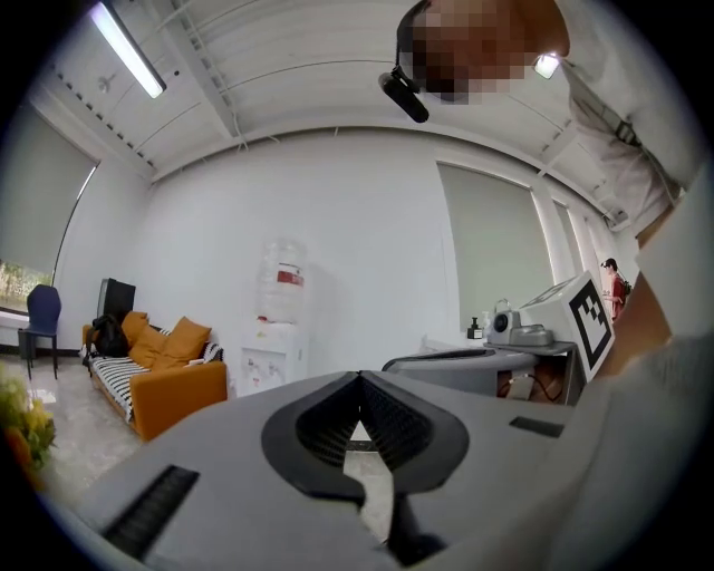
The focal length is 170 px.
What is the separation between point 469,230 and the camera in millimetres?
1294

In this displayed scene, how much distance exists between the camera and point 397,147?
139.8 centimetres

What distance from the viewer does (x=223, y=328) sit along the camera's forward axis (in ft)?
3.479

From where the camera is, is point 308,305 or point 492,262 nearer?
point 308,305

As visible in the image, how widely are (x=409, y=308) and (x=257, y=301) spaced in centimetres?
91.8

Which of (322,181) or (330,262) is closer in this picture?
(330,262)

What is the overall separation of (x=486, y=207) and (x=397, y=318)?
4.868 ft

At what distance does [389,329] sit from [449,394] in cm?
101.5

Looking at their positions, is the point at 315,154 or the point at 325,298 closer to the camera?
the point at 325,298

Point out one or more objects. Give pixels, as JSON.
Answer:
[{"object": "water dispenser", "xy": [279, 329]}, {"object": "orange sofa", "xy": [167, 374]}]

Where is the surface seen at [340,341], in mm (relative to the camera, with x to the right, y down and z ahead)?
(-104, 361, 1029)

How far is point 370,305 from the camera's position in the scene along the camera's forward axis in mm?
1073

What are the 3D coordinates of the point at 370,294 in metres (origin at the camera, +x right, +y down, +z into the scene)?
(0.088, 0.066, 1.085)

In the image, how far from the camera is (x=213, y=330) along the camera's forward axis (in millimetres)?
1058

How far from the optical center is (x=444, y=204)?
1230 mm

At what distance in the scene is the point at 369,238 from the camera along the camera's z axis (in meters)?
1.170

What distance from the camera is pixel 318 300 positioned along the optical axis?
3.563 ft

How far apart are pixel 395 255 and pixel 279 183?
1.235 metres
